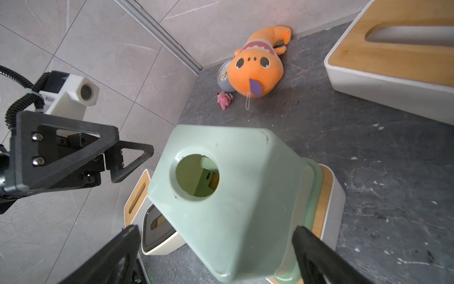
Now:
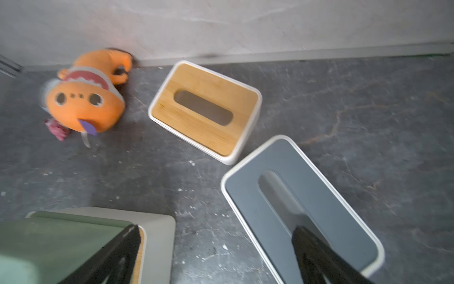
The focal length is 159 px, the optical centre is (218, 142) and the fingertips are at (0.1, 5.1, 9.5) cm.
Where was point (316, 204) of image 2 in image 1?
out of view
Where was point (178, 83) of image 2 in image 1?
[374, 19]
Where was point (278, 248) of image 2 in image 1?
out of view
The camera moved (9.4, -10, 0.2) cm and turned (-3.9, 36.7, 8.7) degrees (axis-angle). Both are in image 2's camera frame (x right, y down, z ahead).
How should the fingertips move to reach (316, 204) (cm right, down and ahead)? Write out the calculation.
Same point in image 1: out of view, so can't triangulate
Estimated depth ≈ 20.8 cm
Right of the camera ≈ 12.9 cm
Down from the camera ≈ 7.6 cm
Offset = (right, down, depth) - fingertips = (12.9, 7.6, 20.8) - (0.1, 5.1, 9.5) = (12.8, 2.5, 11.3) cm
If I closed now, would that point be between the fingertips? no
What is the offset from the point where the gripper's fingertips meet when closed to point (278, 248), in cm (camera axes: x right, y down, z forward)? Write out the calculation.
Same point in image 1: out of view, so can't triangulate
Estimated depth ≈ 20.4 cm
Right of the camera ≈ 7.7 cm
Down from the camera ≈ 12.7 cm
Offset = (right, down, depth) - fingertips = (7.7, 12.7, 20.4) - (0.1, 5.1, 9.5) = (7.6, 7.6, 10.9) cm
If I closed now, would that point be between the fingertips? no
